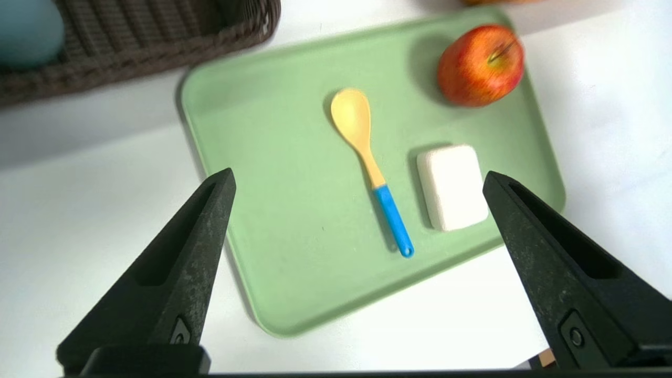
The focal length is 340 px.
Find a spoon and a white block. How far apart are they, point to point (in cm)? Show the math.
Spoon: pixel (350, 112), depth ~ 35.1 cm
White block: pixel (449, 169), depth ~ 35.0 cm
Gap in the image plane ~ 11.8 cm
Depth gap = 35.1 - 35.0 = 0.1 cm
Distance = sqrt(gap in the image plane**2 + depth gap**2) = sqrt(11.8**2 + 0.1**2) = 11.8 cm
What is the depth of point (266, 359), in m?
0.32
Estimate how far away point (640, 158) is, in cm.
44.9
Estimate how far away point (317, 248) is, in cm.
33.9
